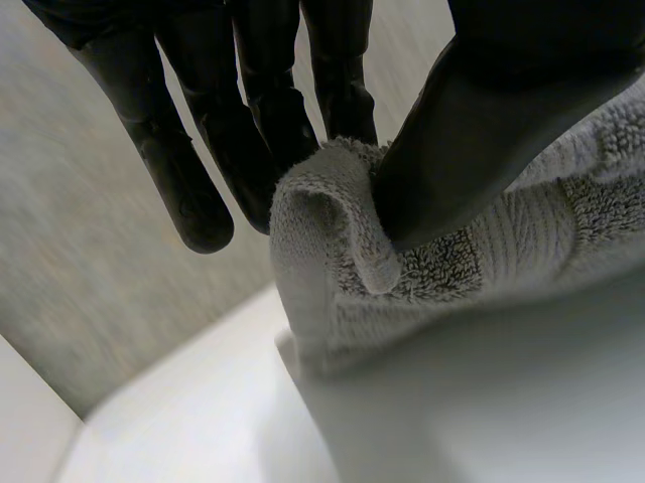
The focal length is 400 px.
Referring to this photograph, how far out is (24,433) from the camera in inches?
18.15

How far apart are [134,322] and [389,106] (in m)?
0.541

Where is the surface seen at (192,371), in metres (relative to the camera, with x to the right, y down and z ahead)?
(-0.173, 0.169, 0.524)

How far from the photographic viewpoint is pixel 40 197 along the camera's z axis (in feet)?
1.741

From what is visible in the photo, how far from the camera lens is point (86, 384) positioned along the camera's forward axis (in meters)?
0.577

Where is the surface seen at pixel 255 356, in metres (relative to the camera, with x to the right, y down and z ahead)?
(-0.081, 0.133, 0.468)

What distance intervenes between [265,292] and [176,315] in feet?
0.460

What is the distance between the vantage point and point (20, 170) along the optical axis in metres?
0.520

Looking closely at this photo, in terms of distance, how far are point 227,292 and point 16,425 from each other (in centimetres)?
29.9

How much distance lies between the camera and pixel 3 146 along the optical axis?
510 millimetres

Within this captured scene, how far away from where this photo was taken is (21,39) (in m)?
0.504

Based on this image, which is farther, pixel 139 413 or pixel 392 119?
pixel 392 119

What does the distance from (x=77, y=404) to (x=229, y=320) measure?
9.73 inches

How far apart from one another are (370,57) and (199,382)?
0.564 meters

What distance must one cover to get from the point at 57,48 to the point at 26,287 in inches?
12.74

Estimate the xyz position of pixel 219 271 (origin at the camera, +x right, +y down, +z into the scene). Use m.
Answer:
(-0.164, 0.041, 0.621)

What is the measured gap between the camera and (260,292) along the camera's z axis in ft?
2.118

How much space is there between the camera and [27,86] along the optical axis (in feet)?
1.678

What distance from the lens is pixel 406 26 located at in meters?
0.672
